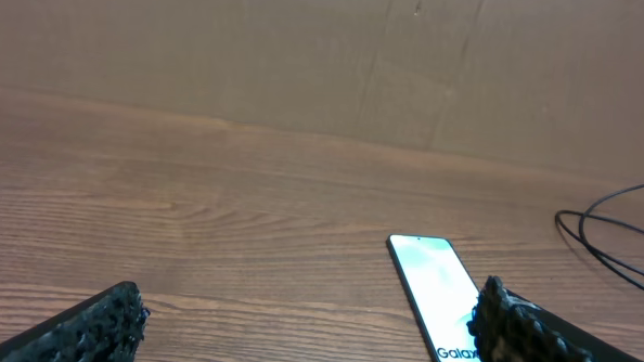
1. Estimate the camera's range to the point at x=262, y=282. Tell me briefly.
Estimated at 0.315m.
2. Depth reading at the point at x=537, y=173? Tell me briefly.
I'd say 0.666m.
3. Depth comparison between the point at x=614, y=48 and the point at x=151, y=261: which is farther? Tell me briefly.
Probably the point at x=614, y=48.
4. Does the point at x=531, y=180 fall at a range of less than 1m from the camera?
yes
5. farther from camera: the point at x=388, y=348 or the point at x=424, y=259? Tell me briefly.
Looks like the point at x=424, y=259.
